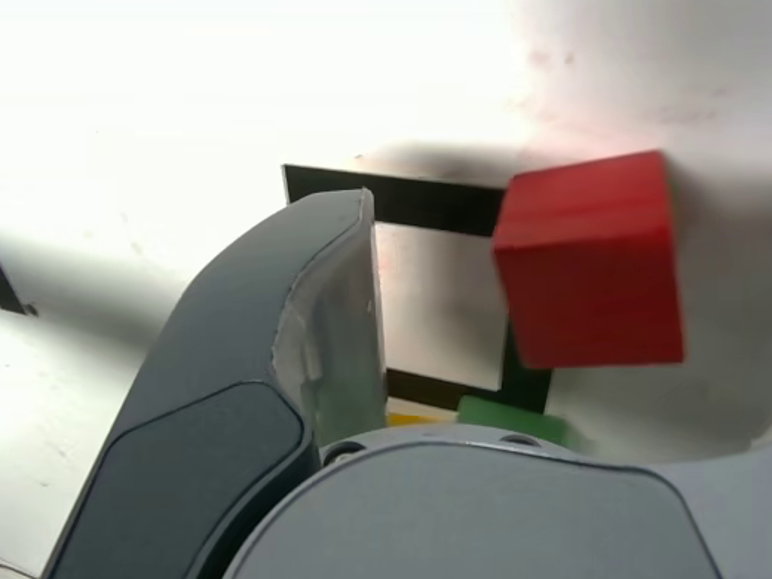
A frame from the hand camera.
| the red cube width, estimated (m) | 0.04 |
| the red cube vs the straight black strip at pixel (416, 204) closest | red cube |
